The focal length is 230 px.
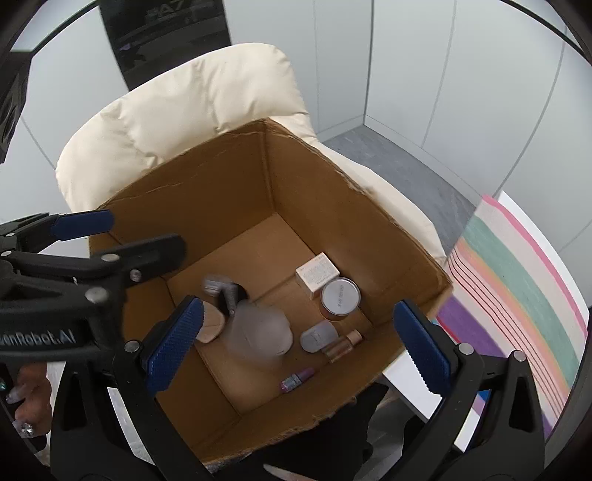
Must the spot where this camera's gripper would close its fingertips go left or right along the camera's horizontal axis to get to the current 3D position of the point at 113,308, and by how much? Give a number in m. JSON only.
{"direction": "left", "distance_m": 0.050}

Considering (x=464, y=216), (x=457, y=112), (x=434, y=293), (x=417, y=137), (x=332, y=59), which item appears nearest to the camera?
(x=434, y=293)

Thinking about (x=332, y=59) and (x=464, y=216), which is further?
(x=464, y=216)

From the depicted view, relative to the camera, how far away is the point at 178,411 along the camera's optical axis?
154 mm

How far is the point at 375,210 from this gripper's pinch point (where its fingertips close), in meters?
0.114

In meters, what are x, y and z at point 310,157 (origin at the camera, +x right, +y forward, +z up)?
(0.016, 0.242, 0.084)

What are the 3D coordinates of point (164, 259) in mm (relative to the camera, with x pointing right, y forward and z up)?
(-64, 97, -13)

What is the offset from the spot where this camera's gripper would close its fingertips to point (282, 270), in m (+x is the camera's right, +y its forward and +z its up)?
(-0.026, 0.258, -0.026)

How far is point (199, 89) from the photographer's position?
33.4cm

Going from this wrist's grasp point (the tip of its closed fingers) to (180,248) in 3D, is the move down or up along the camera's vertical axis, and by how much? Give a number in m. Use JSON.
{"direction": "up", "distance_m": 0.029}

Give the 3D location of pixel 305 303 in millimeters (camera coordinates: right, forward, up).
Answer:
(14, 357, -112)

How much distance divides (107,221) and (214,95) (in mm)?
328

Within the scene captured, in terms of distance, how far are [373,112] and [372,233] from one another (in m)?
1.259

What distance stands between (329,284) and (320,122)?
1.031m

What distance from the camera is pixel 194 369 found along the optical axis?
0.261m

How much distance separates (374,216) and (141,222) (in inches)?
11.64

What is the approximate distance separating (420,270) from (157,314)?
1.096 ft

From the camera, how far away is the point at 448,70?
620 mm

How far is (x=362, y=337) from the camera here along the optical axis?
12.19 inches

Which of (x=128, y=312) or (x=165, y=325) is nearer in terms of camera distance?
(x=165, y=325)

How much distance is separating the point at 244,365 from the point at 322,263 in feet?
0.660

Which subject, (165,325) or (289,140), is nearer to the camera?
(165,325)

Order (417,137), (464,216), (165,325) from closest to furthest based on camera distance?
(165,325) → (464,216) → (417,137)

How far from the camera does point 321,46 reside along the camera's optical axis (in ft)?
2.431

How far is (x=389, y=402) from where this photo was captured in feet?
1.675

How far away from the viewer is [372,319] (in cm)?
32.5

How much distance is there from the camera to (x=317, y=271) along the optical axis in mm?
329
